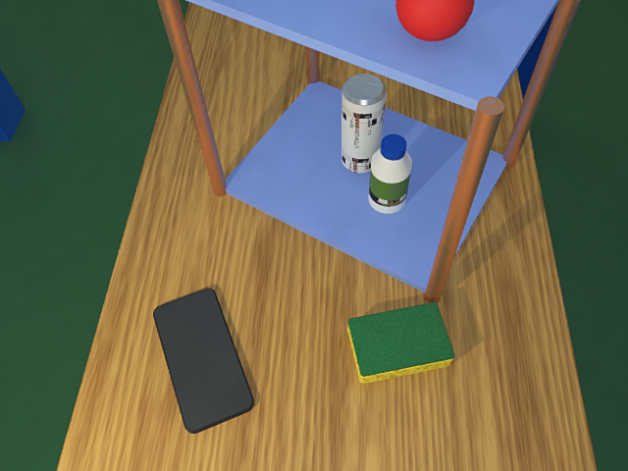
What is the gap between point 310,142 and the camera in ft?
2.675

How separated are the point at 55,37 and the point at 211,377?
2.283 m

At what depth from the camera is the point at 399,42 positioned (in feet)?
1.538

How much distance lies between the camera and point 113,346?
66.7 centimetres

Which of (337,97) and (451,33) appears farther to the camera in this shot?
(337,97)

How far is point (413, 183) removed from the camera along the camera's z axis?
0.769 meters

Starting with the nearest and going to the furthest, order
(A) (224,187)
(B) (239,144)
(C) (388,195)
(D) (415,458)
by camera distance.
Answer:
1. (D) (415,458)
2. (C) (388,195)
3. (A) (224,187)
4. (B) (239,144)

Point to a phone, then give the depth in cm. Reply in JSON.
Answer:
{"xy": [202, 361], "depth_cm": 64.4}

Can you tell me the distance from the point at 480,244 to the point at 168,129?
0.477m

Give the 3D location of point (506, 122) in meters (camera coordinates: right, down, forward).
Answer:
(0.282, -0.166, 0.838)

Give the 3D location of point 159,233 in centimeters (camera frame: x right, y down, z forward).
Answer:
(-20.3, -0.3, 75.2)

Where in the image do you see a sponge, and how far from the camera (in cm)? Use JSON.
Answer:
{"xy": [399, 342], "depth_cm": 62.6}

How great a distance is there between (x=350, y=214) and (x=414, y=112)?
21.7 centimetres

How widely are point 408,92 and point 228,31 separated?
0.331m

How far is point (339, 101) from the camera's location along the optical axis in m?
0.859

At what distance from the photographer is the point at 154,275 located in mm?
717

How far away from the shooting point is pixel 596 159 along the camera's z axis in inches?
77.85

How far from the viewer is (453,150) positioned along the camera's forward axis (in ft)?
2.620

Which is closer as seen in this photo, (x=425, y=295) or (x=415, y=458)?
(x=415, y=458)
